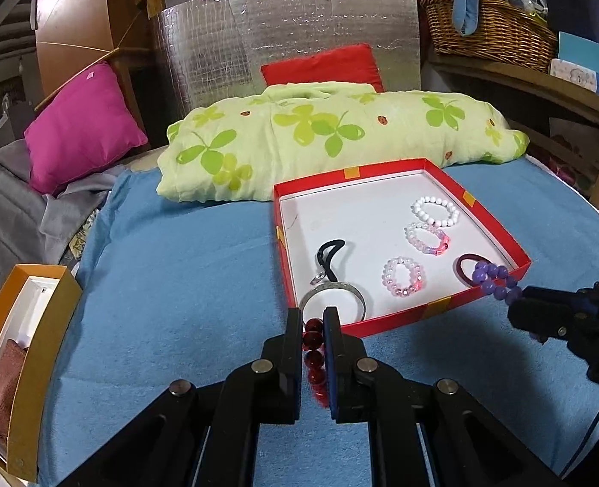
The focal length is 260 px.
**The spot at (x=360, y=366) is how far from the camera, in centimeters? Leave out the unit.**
7.7

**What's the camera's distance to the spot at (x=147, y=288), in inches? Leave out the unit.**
12.3

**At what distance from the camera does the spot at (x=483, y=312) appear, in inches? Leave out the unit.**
8.2

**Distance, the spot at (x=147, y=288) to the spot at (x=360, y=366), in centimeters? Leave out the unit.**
32.9

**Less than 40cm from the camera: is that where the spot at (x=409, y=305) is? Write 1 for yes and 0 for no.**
1

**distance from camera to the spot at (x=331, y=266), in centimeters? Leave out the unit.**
28.8

